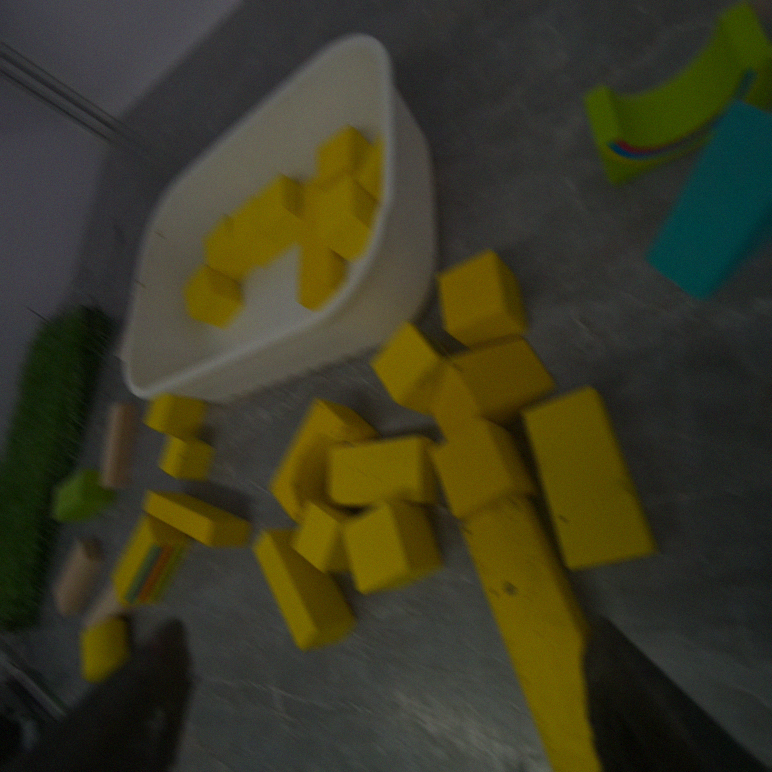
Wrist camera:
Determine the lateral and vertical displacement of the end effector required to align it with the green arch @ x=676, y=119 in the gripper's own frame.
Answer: Translate 11.9 cm right and 9.8 cm up.
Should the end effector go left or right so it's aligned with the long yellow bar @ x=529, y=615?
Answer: Looks like right.
